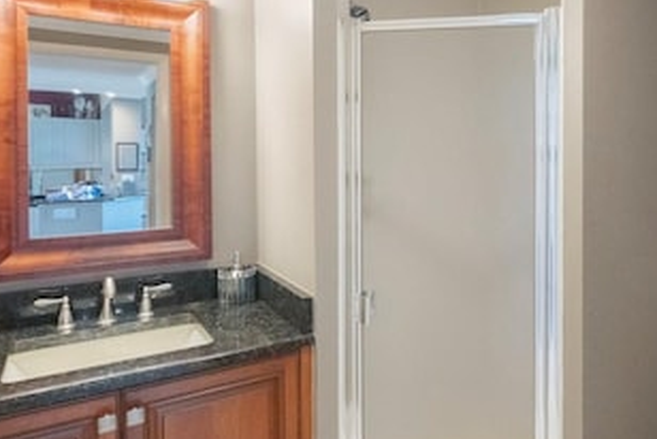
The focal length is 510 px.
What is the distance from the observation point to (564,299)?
1.39 m

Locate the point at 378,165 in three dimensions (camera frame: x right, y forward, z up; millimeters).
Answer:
(179, 1650, 181)

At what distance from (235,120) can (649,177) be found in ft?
4.93

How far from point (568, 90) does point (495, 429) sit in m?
1.12

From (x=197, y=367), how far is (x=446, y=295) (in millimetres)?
753

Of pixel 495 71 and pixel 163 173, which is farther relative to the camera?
pixel 163 173

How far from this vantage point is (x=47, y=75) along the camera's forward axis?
6.12ft

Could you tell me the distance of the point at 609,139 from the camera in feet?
4.29

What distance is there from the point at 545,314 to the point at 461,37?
0.92 metres

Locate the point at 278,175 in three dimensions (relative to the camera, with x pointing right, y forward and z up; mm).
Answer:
(-148, 1871, 163)

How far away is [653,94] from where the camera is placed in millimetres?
1370

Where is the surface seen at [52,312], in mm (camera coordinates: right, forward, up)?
(-840, 1931, -281)

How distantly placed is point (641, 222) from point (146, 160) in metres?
1.68

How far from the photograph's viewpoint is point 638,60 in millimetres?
1328

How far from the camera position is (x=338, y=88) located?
1.58 m

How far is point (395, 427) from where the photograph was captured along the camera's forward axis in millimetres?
1762

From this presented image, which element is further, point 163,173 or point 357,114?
point 163,173

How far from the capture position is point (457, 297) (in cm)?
166

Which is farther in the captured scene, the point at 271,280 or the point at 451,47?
the point at 271,280

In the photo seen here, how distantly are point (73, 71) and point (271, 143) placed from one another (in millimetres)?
664

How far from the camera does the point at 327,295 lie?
5.31 ft
